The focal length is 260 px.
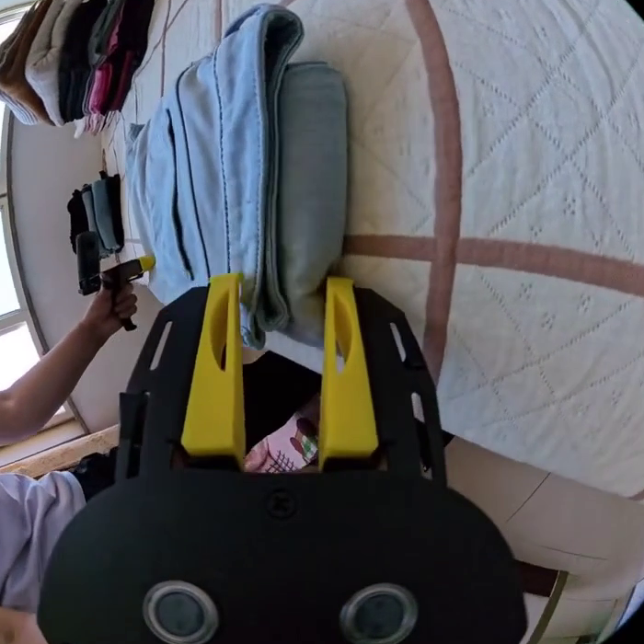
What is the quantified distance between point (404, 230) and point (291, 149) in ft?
0.232

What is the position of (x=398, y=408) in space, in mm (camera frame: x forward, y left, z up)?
(74, -23, -26)

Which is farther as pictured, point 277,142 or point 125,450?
point 277,142

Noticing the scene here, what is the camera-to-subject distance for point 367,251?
0.474ft

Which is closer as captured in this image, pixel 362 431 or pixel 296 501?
pixel 296 501

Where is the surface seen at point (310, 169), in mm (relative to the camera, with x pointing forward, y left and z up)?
(117, 4, 76)

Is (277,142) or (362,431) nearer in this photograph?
(362,431)

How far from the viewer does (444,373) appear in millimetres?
141

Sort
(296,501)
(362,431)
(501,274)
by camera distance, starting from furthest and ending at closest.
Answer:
(501,274) → (362,431) → (296,501)

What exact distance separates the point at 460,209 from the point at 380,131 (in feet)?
0.186

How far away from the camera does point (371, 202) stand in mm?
131

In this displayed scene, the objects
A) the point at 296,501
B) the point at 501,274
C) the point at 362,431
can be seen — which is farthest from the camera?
the point at 501,274

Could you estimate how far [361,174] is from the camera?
0.128 metres

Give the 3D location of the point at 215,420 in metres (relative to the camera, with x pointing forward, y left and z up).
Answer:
(0.064, 0.028, -0.027)

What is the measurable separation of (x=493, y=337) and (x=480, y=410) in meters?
0.049

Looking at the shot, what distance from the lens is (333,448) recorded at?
6.4 cm

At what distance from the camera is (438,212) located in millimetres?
110

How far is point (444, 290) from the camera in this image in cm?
12.3

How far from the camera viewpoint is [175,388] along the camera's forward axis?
0.069m

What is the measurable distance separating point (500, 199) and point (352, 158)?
3.16 inches

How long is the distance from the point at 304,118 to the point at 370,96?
3.8 centimetres

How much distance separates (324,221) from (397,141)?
56 millimetres

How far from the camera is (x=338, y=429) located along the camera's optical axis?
0.068 metres
